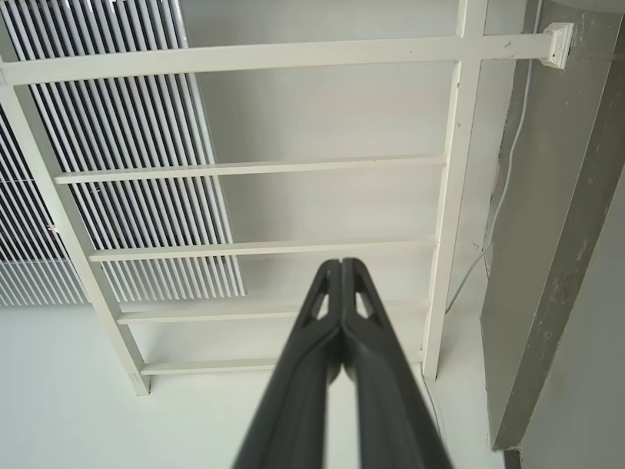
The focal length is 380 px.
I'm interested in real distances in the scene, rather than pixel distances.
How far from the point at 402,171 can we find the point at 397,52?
398 mm

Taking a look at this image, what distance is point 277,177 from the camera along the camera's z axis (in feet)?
3.400

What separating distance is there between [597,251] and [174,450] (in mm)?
1169

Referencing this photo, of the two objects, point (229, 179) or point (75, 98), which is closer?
point (75, 98)

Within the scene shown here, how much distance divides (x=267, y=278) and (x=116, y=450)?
0.661m

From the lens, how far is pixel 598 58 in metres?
0.540

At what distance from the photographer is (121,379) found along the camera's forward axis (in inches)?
45.74

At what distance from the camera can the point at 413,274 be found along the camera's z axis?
1150mm

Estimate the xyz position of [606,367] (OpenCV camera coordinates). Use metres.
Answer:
(0.539, 0.245, 0.650)

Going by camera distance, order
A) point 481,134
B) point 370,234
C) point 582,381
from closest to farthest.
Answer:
point 582,381 < point 481,134 < point 370,234

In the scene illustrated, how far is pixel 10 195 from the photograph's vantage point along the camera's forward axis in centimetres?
107.3

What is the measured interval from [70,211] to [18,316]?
694 millimetres

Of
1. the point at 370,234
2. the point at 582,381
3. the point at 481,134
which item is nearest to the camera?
the point at 582,381

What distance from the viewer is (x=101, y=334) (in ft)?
3.983

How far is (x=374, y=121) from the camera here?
37.60 inches

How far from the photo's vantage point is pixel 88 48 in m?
0.858

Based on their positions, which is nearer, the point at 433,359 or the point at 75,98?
the point at 75,98

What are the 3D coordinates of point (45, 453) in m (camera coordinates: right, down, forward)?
(-0.791, 0.649, 1.109)

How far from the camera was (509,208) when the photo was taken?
0.869 metres

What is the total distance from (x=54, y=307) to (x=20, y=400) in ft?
0.968

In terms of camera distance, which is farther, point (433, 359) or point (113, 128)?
point (433, 359)

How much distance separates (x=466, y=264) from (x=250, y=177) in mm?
672

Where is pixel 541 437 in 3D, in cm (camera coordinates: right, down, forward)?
(56.6, 50.1, 88.4)
